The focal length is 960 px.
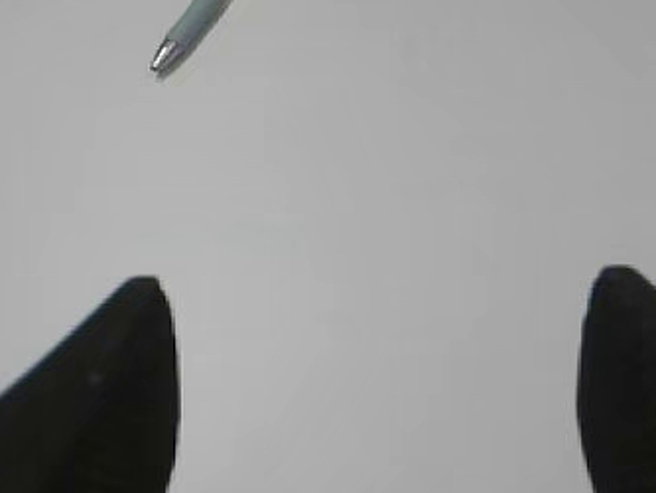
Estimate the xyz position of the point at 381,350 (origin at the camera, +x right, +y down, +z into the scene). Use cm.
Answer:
(2.0, 3.8, 36.5)

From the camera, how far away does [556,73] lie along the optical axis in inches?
17.00

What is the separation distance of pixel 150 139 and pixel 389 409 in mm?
159

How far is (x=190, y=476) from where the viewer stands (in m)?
0.346

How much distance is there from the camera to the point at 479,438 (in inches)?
13.63

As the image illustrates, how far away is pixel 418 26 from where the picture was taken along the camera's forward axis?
451mm

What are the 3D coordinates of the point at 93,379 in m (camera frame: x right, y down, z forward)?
(-0.022, 0.012, 0.096)

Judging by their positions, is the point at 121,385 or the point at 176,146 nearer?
the point at 121,385

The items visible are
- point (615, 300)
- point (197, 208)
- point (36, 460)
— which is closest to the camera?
point (36, 460)

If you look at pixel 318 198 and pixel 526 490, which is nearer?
pixel 526 490

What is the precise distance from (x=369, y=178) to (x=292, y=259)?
0.162 ft

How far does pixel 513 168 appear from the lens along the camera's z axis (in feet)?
1.330

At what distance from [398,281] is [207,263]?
7.6 centimetres

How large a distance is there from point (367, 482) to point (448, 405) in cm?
3.9

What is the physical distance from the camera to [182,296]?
1.252ft

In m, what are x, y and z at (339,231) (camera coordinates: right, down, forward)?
(0.005, -0.006, 0.393)

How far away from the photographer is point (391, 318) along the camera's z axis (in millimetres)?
372

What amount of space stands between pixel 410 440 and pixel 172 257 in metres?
0.119

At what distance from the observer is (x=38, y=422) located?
0.292 feet

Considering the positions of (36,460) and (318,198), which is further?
(318,198)

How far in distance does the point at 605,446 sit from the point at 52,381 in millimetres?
61

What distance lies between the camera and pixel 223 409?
0.357 metres

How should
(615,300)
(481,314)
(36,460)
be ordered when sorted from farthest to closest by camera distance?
(481,314) > (615,300) > (36,460)
